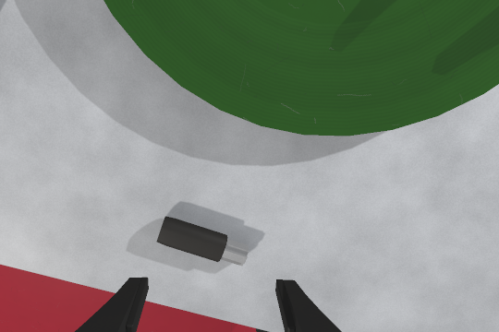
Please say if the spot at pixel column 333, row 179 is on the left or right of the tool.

right

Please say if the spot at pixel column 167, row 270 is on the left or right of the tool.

left

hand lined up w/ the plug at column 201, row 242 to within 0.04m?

yes

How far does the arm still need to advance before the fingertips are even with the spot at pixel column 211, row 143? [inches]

~3.5in

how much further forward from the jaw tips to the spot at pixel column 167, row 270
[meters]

~0.089m

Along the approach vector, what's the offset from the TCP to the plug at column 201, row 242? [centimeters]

~7.6cm

